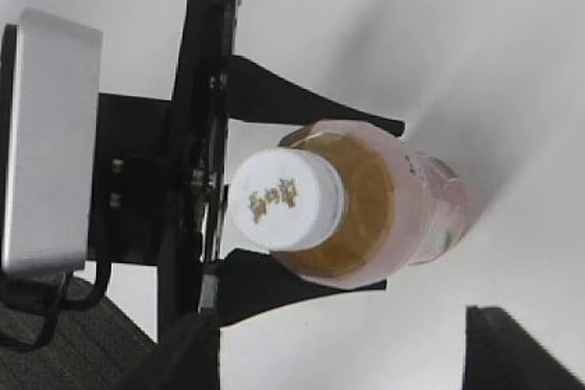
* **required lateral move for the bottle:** right
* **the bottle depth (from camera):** 24.9cm
